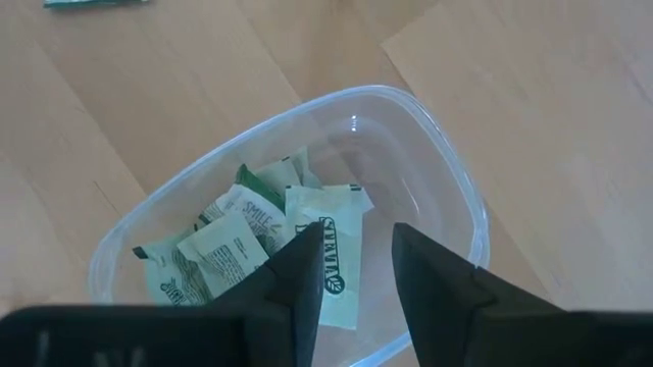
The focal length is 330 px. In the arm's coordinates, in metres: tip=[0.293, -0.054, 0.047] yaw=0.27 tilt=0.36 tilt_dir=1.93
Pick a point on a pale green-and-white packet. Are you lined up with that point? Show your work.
Pale green-and-white packet: at (337, 204)
Spot straight below the gripper: (353, 226)
Gap right in the picture ≈ -0.007 m
Gap up in the picture ≈ 0.009 m
Picture right, in the arm's axes = (cos(yaw), sin(yaw)) = (cos(0.27), sin(0.27)) = (0.964, 0.267)
Picture up, in the arm's axes = (-sin(yaw), cos(yaw)) = (-0.267, 0.964)
Move = gap right · picture right + gap up · picture up = -0.007 · (0.964, 0.267) + 0.009 · (-0.267, 0.964) = (-0.009, 0.007) m
Goal = tip + move = (0.293, -0.054) + (-0.009, 0.007) = (0.284, -0.047) m
Distance to move = √((-0.009)² + 0.007²) = 0.011 m
Lined up (within 0.02 m)? 0.011 < 0.02, so yes
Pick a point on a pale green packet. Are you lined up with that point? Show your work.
Pale green packet: at (250, 198)
Spot straight below the gripper: (353, 226)
Gap right in the picture ≈ -0.046 m
Gap up in the picture ≈ 0.012 m
Picture right, in the arm's axes = (cos(yaw), sin(yaw)) = (cos(0.27), sin(0.27)) = (0.964, 0.267)
Picture up, in the arm's axes = (-sin(yaw), cos(yaw)) = (-0.267, 0.964)
Move = gap right · picture right + gap up · picture up = -0.046 · (0.964, 0.267) + 0.012 · (-0.267, 0.964) = (-0.048, -0.001) m
Goal = tip + move = (0.293, -0.054) + (-0.048, -0.001) = (0.245, -0.055) m
Distance to move = √((-0.048)² + (-0.001)²) = 0.048 m
Lined up (within 0.02 m)? 0.048 ≥ 0.02, so no
